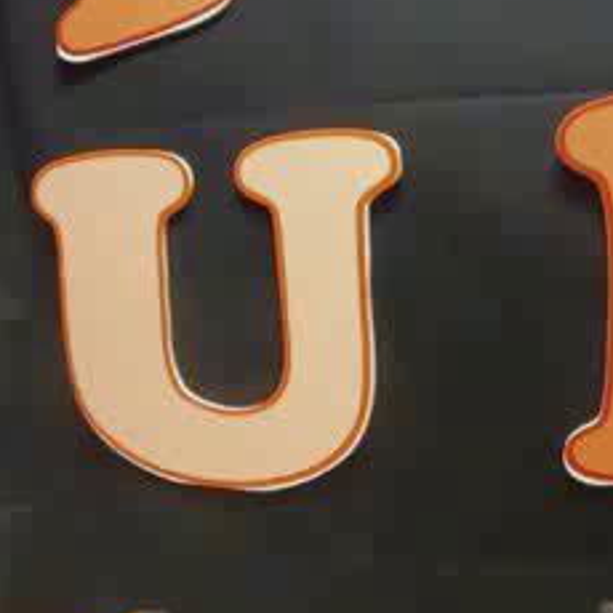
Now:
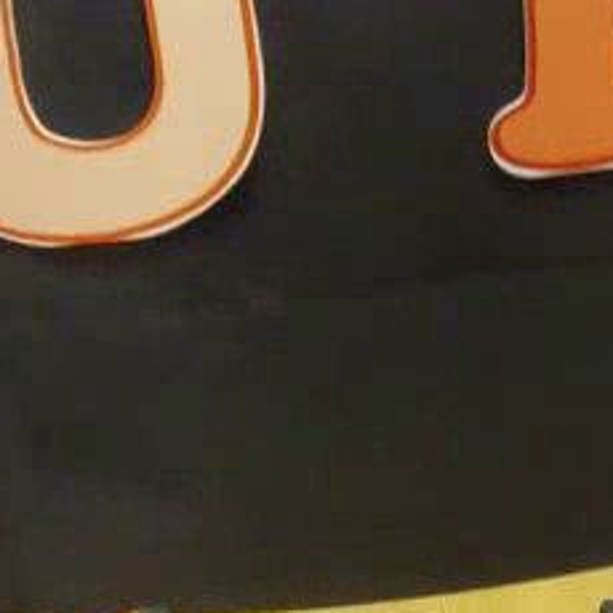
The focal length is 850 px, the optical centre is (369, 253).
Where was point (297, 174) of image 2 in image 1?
[395, 458]
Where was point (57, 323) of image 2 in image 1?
[175, 543]
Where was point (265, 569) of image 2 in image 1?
out of view
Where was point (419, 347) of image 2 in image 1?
[478, 608]
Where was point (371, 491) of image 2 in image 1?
out of view
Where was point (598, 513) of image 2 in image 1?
out of view
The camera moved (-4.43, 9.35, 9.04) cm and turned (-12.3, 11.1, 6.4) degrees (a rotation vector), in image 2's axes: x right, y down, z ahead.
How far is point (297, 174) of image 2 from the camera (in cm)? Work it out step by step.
Same point in image 1: (395, 458)
Lens distortion: too large to triangulate
Depth by eye ≈ 51.9 cm
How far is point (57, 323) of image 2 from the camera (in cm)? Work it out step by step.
Same point in image 1: (175, 543)
Lens distortion: too large to triangulate
Depth by eye ≈ 54.2 cm
